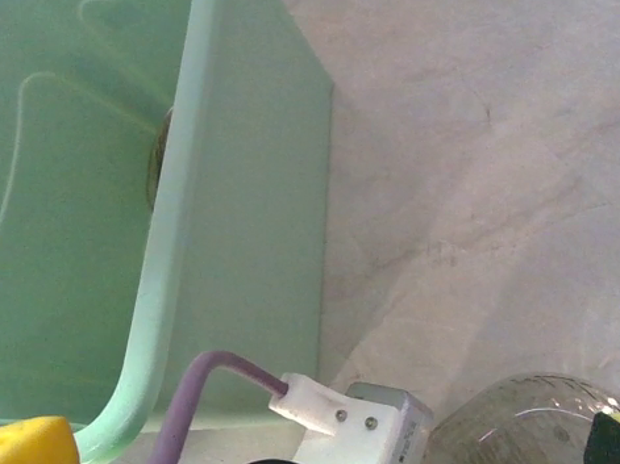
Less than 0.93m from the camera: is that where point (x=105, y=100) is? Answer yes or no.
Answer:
yes
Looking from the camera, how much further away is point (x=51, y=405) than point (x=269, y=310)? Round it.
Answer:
about 0.09m
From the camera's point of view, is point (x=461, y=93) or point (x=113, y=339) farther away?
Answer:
point (x=113, y=339)
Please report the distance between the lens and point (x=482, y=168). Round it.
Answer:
about 0.37m
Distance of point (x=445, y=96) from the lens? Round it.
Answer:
about 0.41m
